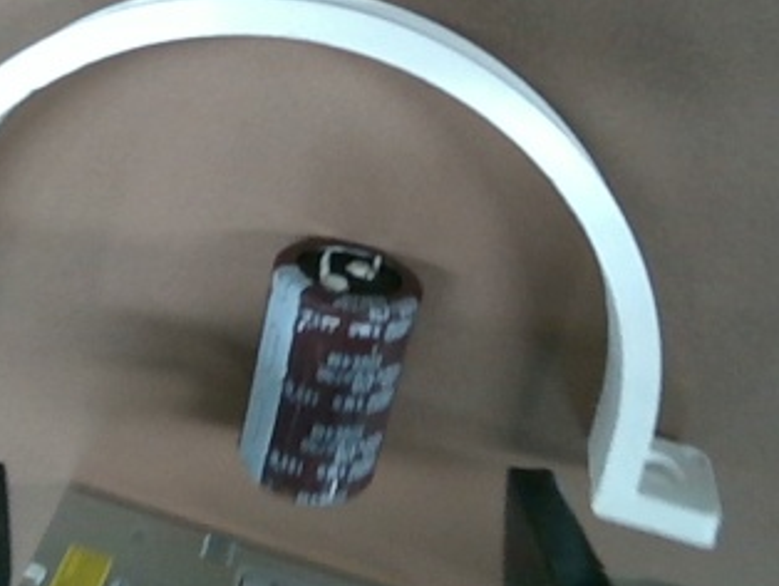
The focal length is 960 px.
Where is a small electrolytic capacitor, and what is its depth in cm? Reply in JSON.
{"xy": [333, 368], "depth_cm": 18.3}
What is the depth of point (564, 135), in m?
0.171
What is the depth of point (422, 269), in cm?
20.6
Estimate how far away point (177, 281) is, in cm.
21.0
